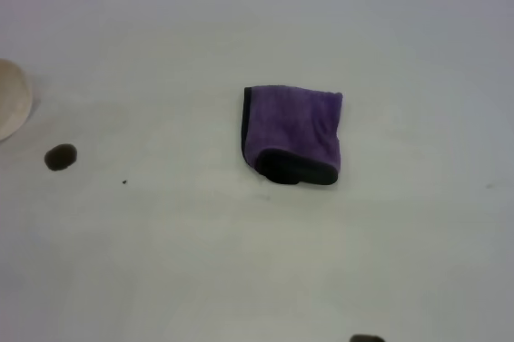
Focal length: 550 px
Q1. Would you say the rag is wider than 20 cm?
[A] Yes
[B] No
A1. [B]

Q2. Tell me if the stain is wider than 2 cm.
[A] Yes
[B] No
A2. [A]

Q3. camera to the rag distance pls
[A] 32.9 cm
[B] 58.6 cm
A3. [B]

